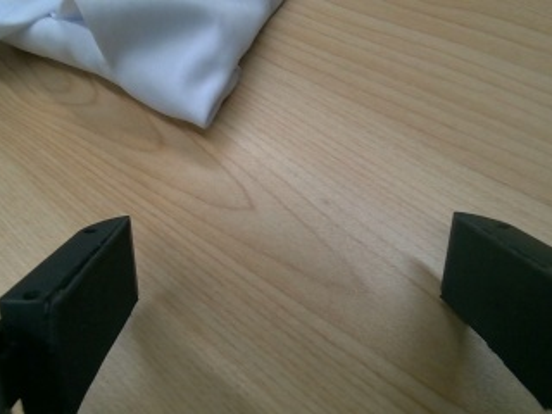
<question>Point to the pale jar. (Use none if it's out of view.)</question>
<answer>none</answer>
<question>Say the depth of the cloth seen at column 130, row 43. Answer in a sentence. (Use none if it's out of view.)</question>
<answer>I'd estimate 11.2cm.</answer>
